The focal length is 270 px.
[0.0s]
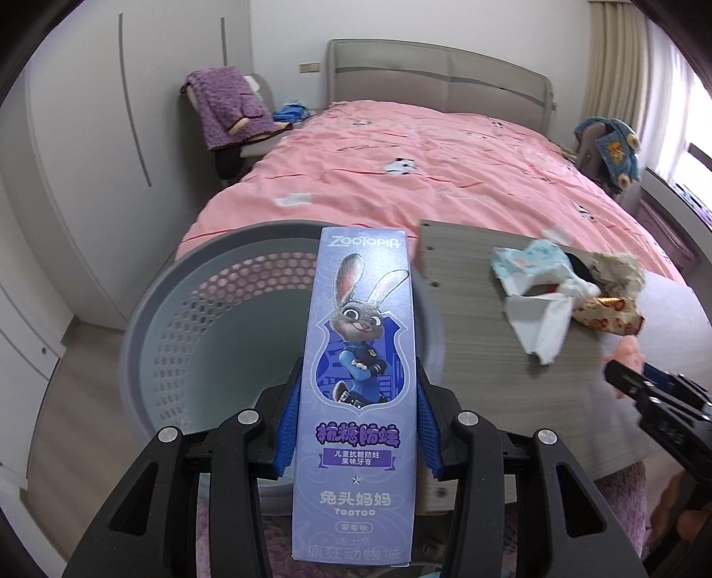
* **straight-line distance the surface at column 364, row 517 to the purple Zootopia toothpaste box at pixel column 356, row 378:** 5.2 centimetres
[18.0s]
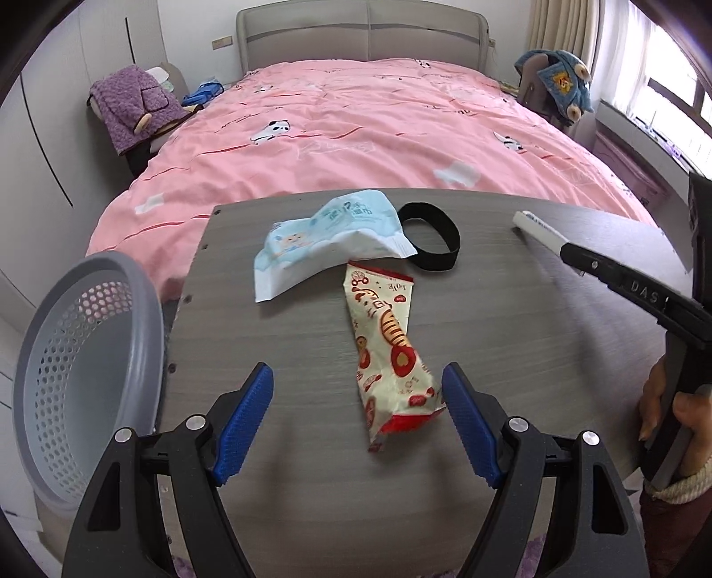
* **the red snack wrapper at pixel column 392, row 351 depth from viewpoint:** 13.7 centimetres
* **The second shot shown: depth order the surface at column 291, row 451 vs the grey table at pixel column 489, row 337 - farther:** the grey table at pixel column 489, row 337
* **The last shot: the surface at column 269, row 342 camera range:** 17.0 centimetres
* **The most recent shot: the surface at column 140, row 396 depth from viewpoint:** 12.4 centimetres
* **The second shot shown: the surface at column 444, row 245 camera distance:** 21.5 centimetres
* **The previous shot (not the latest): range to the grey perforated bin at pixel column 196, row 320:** 26.6 centimetres
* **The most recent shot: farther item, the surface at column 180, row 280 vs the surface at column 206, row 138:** the surface at column 206, row 138
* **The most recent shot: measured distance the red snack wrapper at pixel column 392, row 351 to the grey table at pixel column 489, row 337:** 8.0 centimetres
